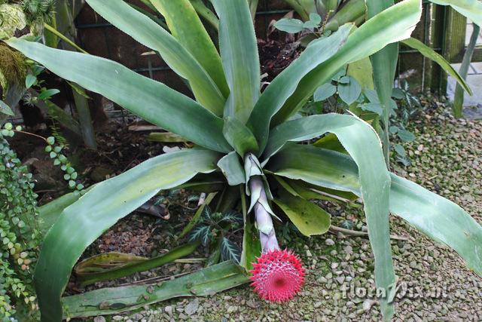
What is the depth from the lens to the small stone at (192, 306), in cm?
177.0
